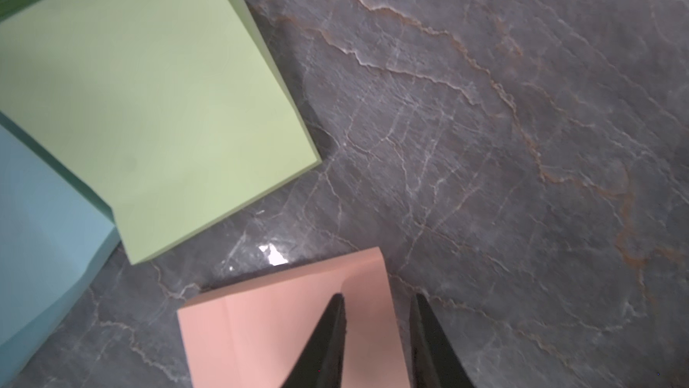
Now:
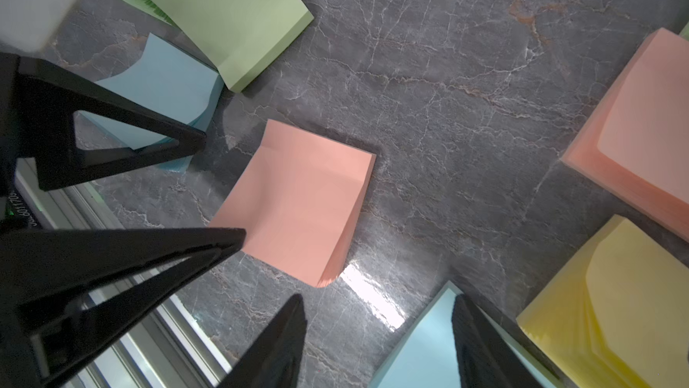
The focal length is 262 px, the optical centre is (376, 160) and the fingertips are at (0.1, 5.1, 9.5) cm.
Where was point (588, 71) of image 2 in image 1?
out of view
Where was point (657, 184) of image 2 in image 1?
out of view
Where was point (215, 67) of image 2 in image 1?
[105, 204]
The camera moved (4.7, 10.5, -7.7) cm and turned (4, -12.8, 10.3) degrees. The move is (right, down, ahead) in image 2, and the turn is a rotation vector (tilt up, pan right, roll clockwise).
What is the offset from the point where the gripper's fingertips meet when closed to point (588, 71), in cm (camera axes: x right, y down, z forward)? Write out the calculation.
In image 1: out of view, so can't triangulate
Depth ≈ 14.9 cm
Right of the camera ≈ 12.1 cm
Down from the camera ≈ -4.7 cm
Offset = (right, down, depth) - fingertips = (12.1, -4.7, 14.9) - (0.1, 5.1, 9.5) = (12.0, -9.8, 5.4) cm
If I closed now, would that point be between the fingertips? no
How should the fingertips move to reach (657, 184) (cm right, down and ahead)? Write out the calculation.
In image 1: out of view, so can't triangulate
Depth ≈ 11.7 cm
Right of the camera = (x - centre x) * depth / focal length = (657 - 376) * 11.7 / 262 = 12.5 cm
Down from the camera = (y - centre y) * depth / focal length = (184 - 160) * 11.7 / 262 = 1.1 cm
Offset = (right, down, depth) - fingertips = (12.5, 1.1, 11.7) - (0.1, 5.1, 9.5) = (12.4, -4.0, 2.2) cm
If I closed now, would that point be between the fingertips? no
